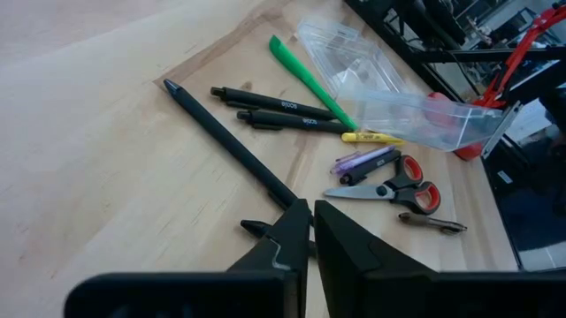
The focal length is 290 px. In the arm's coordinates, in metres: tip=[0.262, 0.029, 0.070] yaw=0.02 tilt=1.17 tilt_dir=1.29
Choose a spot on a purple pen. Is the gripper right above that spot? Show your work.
Purple pen: pixel (342, 166)
Where the gripper would land: (224, 272)
Gap right in the image ~ 0.095 m
Gap up in the image ~ 0.116 m
Image right, in the arm's axes = (cos(yaw), sin(yaw)) = (cos(0.02), sin(0.02)) = (1.000, 0.020)
Image up, in the arm's axes = (-sin(yaw), cos(yaw)) = (-0.020, 1.000)
Move = gap right * image right + gap up * image up = 0.095 * (1.000, 0.020) + 0.116 * (-0.020, 1.000) = (0.093, 0.118) m
New position = tip + move = (0.262, 0.029) + (0.093, 0.118) = (0.355, 0.147) m
Distance to move = sqrt(0.093**2 + 0.118**2) = 0.150 m
Lined up (within 0.02 m)? 0.150 >= 0.02, so no
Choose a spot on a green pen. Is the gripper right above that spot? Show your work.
Green pen: pixel (289, 61)
Where the gripper would land: (224, 272)
Gap right in the image ~ 0.031 m
Gap up in the image ~ 0.229 m
Image right, in the arm's axes = (cos(yaw), sin(yaw)) = (cos(0.02), sin(0.02)) = (1.000, 0.020)
Image up, in the arm's axes = (-sin(yaw), cos(yaw)) = (-0.020, 1.000)
Move = gap right * image right + gap up * image up = 0.031 * (1.000, 0.020) + 0.229 * (-0.020, 1.000) = (0.026, 0.230) m
New position = tip + move = (0.262, 0.029) + (0.026, 0.230) = (0.288, 0.259) m
Distance to move = sqrt(0.026**2 + 0.230**2) = 0.231 m
Lined up (within 0.02 m)? 0.231 >= 0.02, so no
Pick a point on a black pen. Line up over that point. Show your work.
Black pen: pixel (244, 100)
Where the gripper would land: (224, 272)
Gap right in the image ~ -0.010 m (as if seen from straight overhead; perspective puts the point's pixel right of the landing spot)
Gap up in the image ~ 0.134 m
Image right, in the arm's axes = (cos(yaw), sin(yaw)) = (cos(0.02), sin(0.02)) = (1.000, 0.020)
Image up, in the arm's axes = (-sin(yaw), cos(yaw)) = (-0.020, 1.000)
Move = gap right * image right + gap up * image up = -0.010 * (1.000, 0.020) + 0.134 * (-0.020, 1.000) = (-0.013, 0.134) m
New position = tip + move = (0.262, 0.029) + (-0.013, 0.134) = (0.249, 0.163) m
Distance to move = sqrt((-0.013)**2 + 0.134**2) = 0.135 m
Lined up before moving (within 0.02 m)? 0.135 >= 0.02, so no
